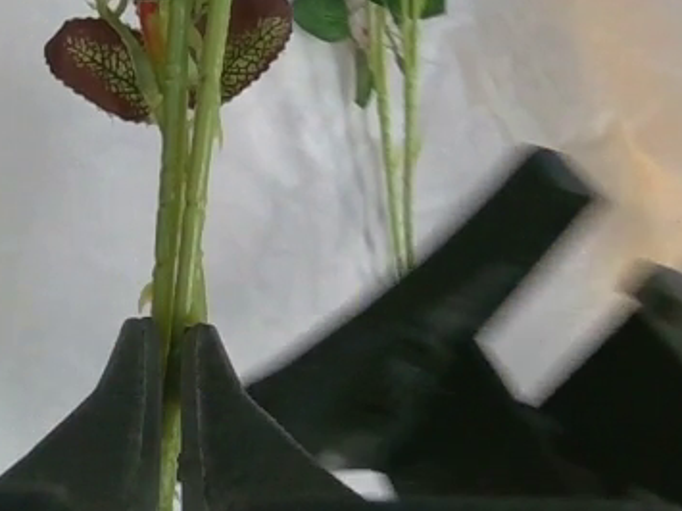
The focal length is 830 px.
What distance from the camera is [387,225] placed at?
509 mm

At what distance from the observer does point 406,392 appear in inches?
8.23

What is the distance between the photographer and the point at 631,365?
0.197 metres

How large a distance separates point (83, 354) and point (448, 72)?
31.2 centimetres

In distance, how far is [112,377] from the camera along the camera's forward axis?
10.9 centimetres

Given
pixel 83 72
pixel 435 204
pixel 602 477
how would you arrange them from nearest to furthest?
1. pixel 83 72
2. pixel 602 477
3. pixel 435 204

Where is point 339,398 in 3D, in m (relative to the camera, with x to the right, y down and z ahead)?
(-0.001, 0.033, 0.197)

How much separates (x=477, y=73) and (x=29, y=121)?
0.331m

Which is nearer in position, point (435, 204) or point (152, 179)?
point (152, 179)

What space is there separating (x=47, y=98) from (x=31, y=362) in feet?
0.378

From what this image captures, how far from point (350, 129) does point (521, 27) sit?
0.183m

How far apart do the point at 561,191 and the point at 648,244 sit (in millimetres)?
437

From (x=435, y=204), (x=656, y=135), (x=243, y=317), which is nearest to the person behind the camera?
(x=243, y=317)

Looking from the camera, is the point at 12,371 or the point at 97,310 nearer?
the point at 12,371

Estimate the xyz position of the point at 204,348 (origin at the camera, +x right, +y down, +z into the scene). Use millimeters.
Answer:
(-21, 14, 124)

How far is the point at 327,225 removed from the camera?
470 millimetres

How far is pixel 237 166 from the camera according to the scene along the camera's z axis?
420mm

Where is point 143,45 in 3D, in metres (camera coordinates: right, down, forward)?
(-0.031, -0.033, 0.125)

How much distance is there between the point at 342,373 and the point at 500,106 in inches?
17.15

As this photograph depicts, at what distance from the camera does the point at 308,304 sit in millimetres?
459

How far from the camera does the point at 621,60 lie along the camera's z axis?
58.8cm

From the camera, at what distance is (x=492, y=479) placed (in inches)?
8.23

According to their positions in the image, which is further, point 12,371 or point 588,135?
point 588,135
